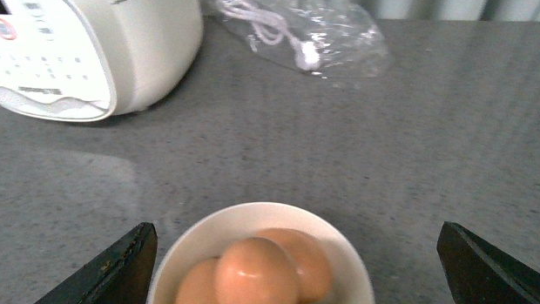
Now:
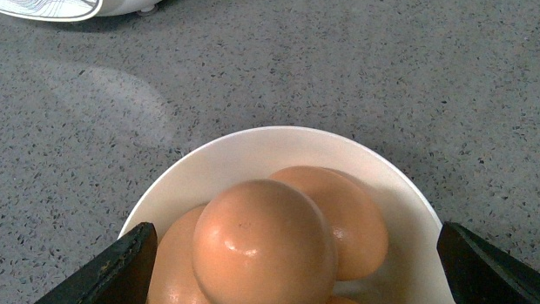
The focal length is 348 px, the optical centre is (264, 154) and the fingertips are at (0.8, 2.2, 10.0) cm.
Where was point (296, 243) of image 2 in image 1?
[278, 271]
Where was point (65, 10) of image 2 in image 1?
[80, 113]
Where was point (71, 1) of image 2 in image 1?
[88, 108]
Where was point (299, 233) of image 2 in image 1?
[280, 266]
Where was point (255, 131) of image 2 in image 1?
[243, 206]
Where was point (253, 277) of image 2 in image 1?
[255, 290]
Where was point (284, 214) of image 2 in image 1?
[271, 255]
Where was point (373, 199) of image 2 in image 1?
[320, 248]
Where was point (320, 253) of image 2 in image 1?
[291, 281]
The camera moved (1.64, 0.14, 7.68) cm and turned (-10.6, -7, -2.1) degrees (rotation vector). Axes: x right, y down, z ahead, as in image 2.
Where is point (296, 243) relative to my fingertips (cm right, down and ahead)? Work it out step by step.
In image 1: (278, 271)
Lens distortion: small
With the camera's turn undone = (278, 271) rotated by (10.6, 7, 2.1) degrees = (317, 205)
Parallax in y = 205 − 243 = -38 px
Pixels from centre = 205 − 154 = 51 px
Depth = (focal length × move down − pixels from centre × move ahead) ÷ parallax = (348 × 0.14 − 51 × 7.68) ÷ (-38) = (48.72 − 391.68) ÷ (-38) = -342.96 ÷ (-38) = 9.0 cm
Right of the camera = (x − centre x) × depth ÷ focal length = (296 − 264) × 9.0 ÷ 348 = 0.8 cm
Down from the camera = (y − centre y) × depth ÷ focal length = (243 − 154) × 9.0 ÷ 348 = 2.3 cm
Offset = (right, down, depth) − fingertips = (0.8, 2.3, 9.0) − (0.8, 2.2, 10.0) = (0.0, 0.1, -1.0) cm
Would closing now pinch that exact spot? yes
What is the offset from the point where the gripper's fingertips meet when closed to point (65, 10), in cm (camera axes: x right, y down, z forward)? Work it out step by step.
In image 1: (80, 113)
Lens distortion: small
With the camera's turn undone = (80, 113) rotated by (10.6, 7, 2.1) degrees = (128, 44)
Parallax in x = 128 − 65 = 63 px
Pixels from centre = 128 − 264 = -136 px
Depth = (focal length × move right − pixels from centre × move ahead) ÷ parallax = (348 × 1.64 − (-136) × 7.68) ÷ 63 = (570.72 − (-1044.48)) ÷ 63 = 1615.2 ÷ 63 = 25.6 cm
Right of the camera ≈ -14.8 cm
Down from the camera ≈ -10.8 cm
Offset = (right, down, depth) − fingertips = (-14.8, -10.8, 25.6) − (0.8, 2.2, 10.0) = (-15.6, -13.0, 15.6) cm
Would closing now pinch that exact spot? no
